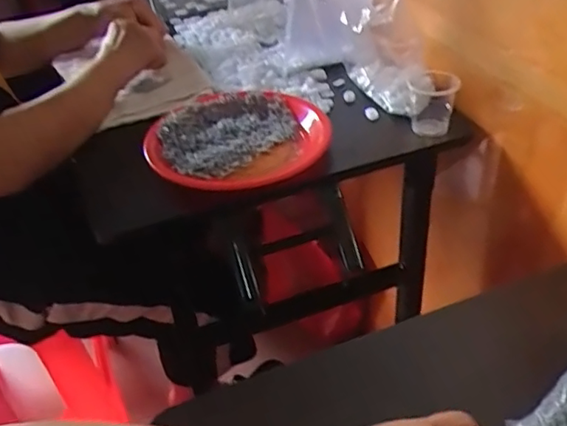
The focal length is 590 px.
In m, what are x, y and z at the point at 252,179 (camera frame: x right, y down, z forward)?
(-0.038, -0.040, 0.712)

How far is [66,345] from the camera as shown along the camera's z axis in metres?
1.09

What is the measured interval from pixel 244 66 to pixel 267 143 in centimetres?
21.9

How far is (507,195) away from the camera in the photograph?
0.82 meters

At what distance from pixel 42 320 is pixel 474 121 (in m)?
0.69

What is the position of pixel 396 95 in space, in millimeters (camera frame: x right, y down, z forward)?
(162, -167, 844)

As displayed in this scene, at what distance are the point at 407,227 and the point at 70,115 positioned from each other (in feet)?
1.75

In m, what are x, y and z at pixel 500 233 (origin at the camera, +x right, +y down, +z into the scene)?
(0.316, 0.030, 0.864)

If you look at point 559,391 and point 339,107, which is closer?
point 559,391

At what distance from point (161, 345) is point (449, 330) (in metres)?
0.59

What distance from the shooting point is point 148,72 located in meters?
0.99

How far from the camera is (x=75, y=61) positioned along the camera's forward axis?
3.426ft

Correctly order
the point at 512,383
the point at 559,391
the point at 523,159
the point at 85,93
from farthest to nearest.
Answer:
the point at 85,93 > the point at 523,159 > the point at 512,383 > the point at 559,391

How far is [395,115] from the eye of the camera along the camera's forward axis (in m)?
0.84

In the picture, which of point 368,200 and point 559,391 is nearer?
point 559,391

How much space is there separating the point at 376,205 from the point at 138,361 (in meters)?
0.78

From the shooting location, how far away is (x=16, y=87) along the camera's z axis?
125.9 cm

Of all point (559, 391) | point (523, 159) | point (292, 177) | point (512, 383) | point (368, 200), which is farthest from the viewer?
point (368, 200)

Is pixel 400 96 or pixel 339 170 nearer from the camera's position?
pixel 339 170

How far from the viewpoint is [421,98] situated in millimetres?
817

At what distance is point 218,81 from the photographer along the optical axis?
0.96m

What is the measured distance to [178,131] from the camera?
801 mm

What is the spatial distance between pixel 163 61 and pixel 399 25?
0.44 m
